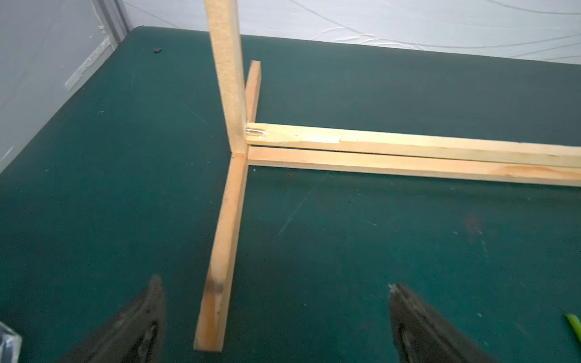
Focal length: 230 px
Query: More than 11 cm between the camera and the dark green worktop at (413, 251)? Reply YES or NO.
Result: YES
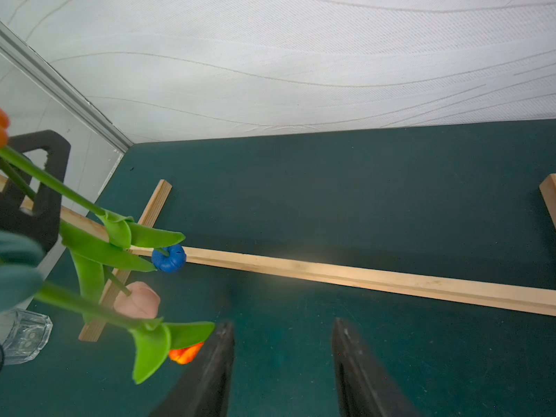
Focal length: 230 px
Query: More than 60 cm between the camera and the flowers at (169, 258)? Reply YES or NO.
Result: NO
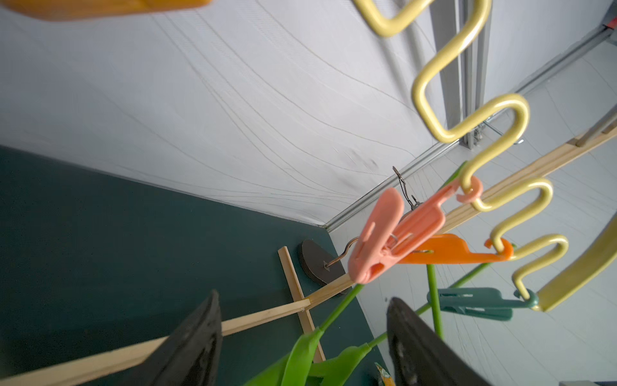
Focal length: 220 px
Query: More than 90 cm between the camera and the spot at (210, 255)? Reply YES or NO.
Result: NO
